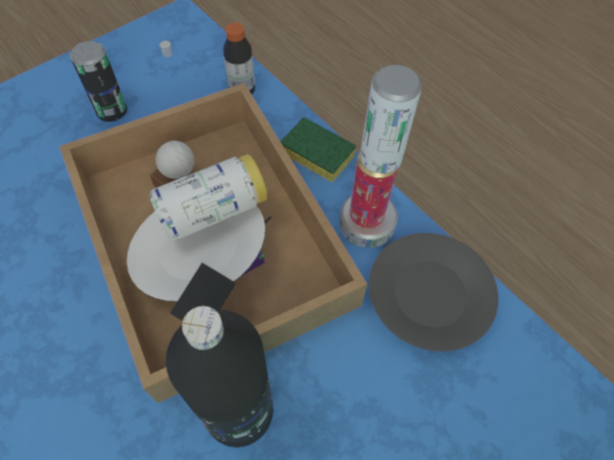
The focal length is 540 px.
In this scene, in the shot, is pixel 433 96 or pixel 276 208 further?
pixel 433 96

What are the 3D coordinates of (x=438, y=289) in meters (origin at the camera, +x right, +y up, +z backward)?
(0.189, -0.086, -0.772)

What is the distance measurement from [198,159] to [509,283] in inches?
45.41

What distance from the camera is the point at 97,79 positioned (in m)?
0.839

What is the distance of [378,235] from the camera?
2.564 feet

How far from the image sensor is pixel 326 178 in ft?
2.850

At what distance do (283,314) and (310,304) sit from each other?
0.120ft

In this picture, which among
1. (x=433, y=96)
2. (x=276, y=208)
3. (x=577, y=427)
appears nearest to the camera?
(x=577, y=427)

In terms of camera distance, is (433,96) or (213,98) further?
(433,96)

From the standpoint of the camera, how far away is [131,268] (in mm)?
741

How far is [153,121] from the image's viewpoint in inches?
32.79

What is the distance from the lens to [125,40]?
103.0 centimetres

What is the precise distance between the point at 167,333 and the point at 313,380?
20.9 cm

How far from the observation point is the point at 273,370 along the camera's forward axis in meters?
0.714

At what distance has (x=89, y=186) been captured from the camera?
2.803 feet

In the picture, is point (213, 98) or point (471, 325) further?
point (213, 98)

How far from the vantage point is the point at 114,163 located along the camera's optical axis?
0.867 m

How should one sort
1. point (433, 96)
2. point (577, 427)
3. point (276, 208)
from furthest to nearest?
1. point (433, 96)
2. point (276, 208)
3. point (577, 427)

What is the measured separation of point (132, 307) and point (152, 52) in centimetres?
51.9

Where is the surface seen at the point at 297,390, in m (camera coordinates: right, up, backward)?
(-0.012, -0.209, -0.701)

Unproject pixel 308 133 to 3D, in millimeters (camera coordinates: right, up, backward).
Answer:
(2, 158, -884)

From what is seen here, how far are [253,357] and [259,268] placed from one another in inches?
12.58

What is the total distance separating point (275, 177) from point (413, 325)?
12.57 inches
